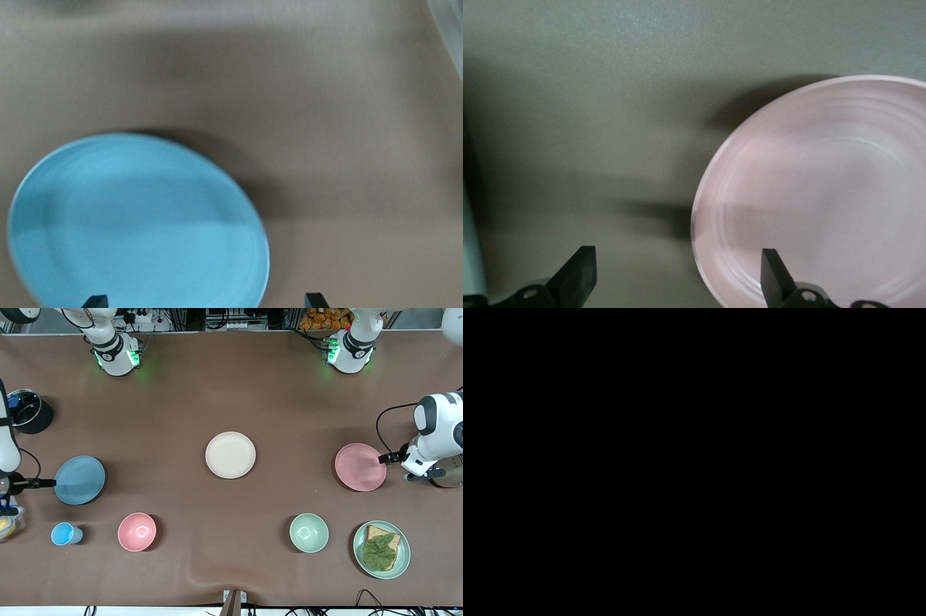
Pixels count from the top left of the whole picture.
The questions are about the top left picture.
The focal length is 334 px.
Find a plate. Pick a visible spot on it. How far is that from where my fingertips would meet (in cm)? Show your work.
Where the fingertips would meet: at (208, 298), depth ≈ 16.4 cm
Plate: at (139, 240), depth ≈ 28.0 cm
Ahead = object depth - fingertip depth = 28.0 - 16.4 = 11.6 cm
Right of the fingertips ≈ -6.6 cm
Down from the fingertips ≈ -0.6 cm
Straight-line distance = √(ahead² + right² + down²) = √(11.6² + (-6.6)² + (-0.6)²) = 13.4 cm
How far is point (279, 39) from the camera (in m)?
0.212
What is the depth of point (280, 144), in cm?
23.9
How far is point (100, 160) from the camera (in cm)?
25.2
